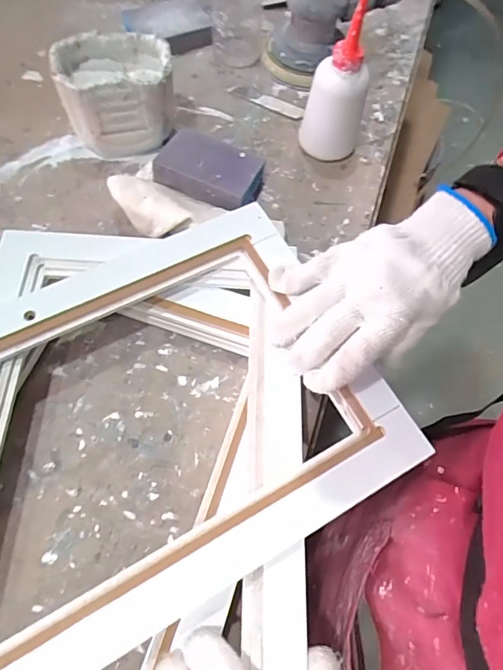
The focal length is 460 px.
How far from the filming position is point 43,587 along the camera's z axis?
0.33 metres

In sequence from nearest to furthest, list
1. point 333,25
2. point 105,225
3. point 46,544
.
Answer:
point 46,544
point 105,225
point 333,25

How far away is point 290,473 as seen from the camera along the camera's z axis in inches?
12.64

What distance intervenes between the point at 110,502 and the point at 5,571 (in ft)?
0.27

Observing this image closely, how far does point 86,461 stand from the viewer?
0.37 m

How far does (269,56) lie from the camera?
58.6 cm

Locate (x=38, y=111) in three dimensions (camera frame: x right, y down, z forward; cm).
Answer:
(-24.9, -26.1, 53.3)

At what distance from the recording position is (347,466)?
0.32m

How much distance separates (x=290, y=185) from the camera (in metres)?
0.51

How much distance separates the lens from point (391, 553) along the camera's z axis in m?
0.32

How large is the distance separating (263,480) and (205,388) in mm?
109

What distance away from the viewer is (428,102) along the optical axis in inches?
47.69

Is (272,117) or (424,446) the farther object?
(272,117)

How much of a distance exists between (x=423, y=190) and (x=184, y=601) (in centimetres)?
105.8

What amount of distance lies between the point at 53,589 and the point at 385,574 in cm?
23.5

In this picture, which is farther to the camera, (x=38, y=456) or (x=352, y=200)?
(x=352, y=200)

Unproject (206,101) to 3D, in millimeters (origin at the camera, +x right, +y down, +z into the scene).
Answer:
(-55, -285, 558)

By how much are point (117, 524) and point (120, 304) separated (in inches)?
6.72

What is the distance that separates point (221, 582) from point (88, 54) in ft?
1.69

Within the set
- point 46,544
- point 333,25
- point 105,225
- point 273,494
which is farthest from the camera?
point 333,25

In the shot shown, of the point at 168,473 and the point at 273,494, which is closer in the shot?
the point at 273,494

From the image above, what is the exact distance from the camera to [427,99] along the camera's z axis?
1.20m

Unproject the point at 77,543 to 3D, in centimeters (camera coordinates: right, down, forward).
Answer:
(-13.1, 15.7, 34.3)
